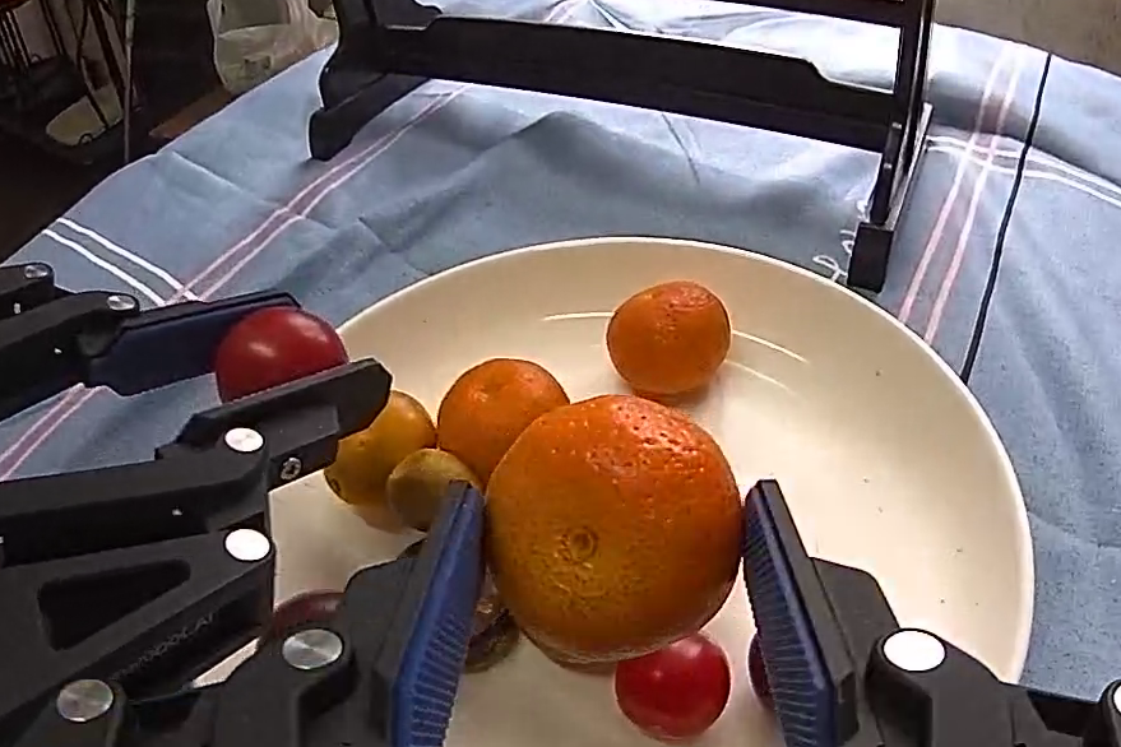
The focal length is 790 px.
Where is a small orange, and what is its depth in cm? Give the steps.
Pixel: (614, 496)
Edge pixels: (576, 405), (650, 650)
Span in pixels = sqrt((650 - 576)**2 + (650 - 405)**2) = 256 px
Actual span ~ 4.0 cm
Distance = focal length * actual span / span in pixels = 790 * 4.0 / 256 = 12.3 cm
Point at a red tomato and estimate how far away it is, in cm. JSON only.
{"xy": [671, 692], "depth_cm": 18.0}
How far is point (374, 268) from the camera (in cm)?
36.6
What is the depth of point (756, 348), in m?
0.29
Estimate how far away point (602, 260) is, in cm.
31.1
